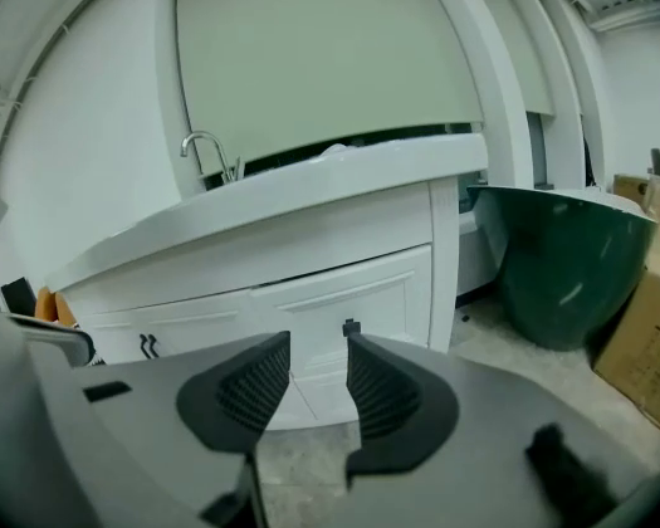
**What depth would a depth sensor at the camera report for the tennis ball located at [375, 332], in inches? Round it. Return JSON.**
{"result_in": null}

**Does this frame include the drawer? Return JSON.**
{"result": true}

